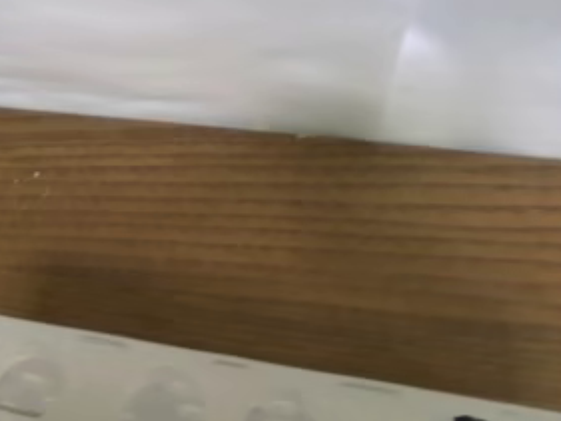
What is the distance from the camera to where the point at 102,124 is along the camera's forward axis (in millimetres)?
303

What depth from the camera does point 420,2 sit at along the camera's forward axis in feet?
0.78

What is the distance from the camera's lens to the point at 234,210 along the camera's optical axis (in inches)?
10.83

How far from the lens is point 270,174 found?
0.937 ft

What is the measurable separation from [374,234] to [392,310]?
0.03 metres

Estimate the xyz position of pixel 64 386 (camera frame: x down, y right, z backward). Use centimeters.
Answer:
(3.9, -4.8, -13.8)

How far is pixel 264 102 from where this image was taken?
0.29m

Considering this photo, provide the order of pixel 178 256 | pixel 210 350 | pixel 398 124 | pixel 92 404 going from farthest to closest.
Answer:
pixel 398 124 → pixel 178 256 → pixel 210 350 → pixel 92 404

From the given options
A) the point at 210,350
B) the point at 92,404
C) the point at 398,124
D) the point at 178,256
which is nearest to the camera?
the point at 92,404

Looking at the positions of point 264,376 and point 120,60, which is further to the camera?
point 120,60

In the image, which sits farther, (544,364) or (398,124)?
(398,124)

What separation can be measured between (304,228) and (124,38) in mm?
108

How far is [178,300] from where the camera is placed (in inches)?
9.89

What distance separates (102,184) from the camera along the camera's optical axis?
0.28 m

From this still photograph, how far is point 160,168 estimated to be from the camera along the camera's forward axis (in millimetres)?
288

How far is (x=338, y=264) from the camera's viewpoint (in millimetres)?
261

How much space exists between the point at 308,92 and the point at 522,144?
0.09 m

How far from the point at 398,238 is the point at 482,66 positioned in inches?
2.76

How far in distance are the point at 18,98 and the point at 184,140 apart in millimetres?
86

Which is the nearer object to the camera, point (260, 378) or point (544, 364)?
point (260, 378)

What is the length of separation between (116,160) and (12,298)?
7.8 cm

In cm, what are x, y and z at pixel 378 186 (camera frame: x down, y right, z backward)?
(-1.0, 3.9, -28.4)

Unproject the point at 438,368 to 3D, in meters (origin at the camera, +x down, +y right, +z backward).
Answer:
(0.056, 0.055, -0.240)
